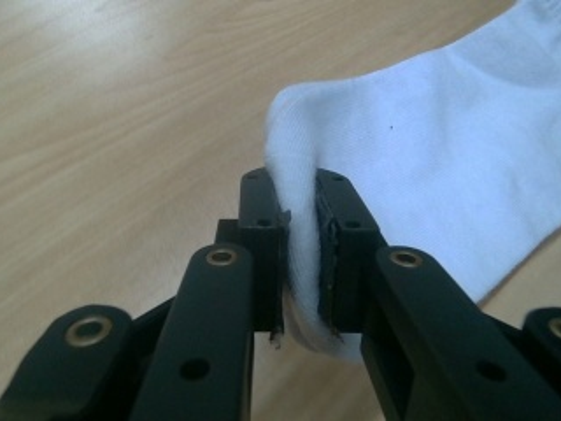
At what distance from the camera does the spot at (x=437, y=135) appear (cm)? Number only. 15.8
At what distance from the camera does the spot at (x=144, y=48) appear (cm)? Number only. 19.2
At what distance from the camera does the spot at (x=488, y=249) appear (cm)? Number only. 13.8
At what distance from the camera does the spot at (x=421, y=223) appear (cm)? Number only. 14.2
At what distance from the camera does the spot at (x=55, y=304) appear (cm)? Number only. 13.9
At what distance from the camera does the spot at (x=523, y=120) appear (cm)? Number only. 16.5
